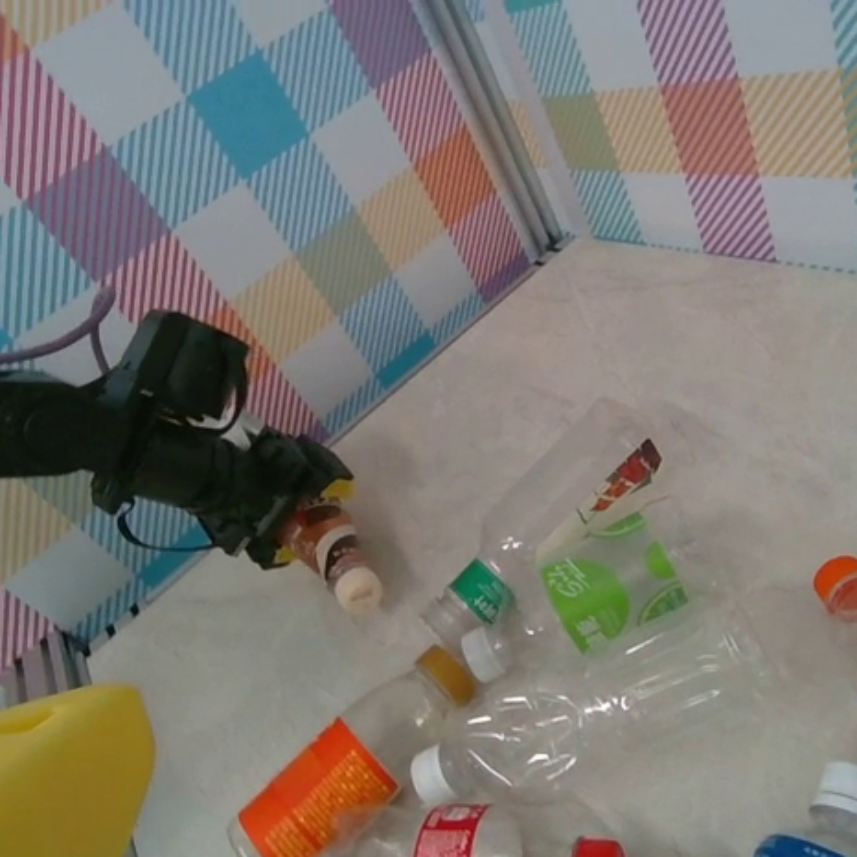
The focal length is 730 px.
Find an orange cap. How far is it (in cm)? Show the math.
Pixel: (449, 672)
Edge pixels: (425, 652), (473, 698)
Size in pixels = √((473 - 425)² + (698 - 652)²) = 66 px
True size ≈ 4.2 cm
Depth = focal length × true size / size in pixels = 730 × 4.2 / 66 = 46.5 cm
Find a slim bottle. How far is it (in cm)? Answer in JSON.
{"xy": [354, 764], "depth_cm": 40.5}
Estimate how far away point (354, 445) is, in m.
0.753
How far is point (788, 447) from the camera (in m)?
0.504
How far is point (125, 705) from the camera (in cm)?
8.9
